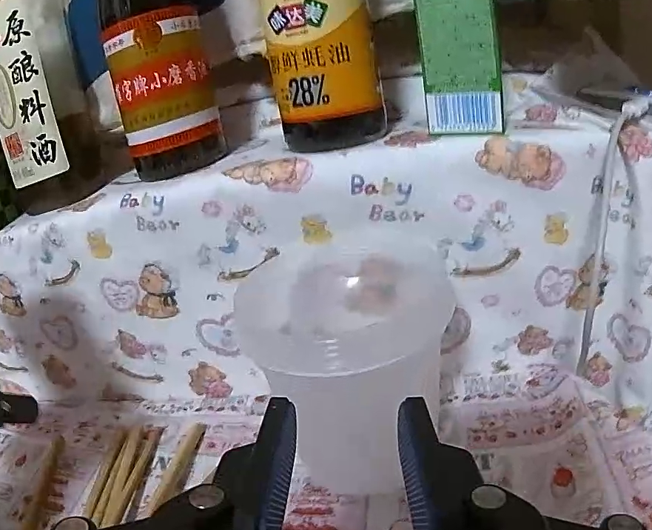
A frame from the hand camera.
> Compute the depth of pixel 226,158 in camera coordinates. I need it in cm. Round it. Leave out the unit.
28
> Pixel 129,332 — depth (cm)? Round it. Leave out the unit.
28
> Figure out whether pixel 556,382 or pixel 510,59 is nearer the camera.
pixel 556,382
> is pixel 234,434 more distant from the lens than pixel 370,526
Yep.
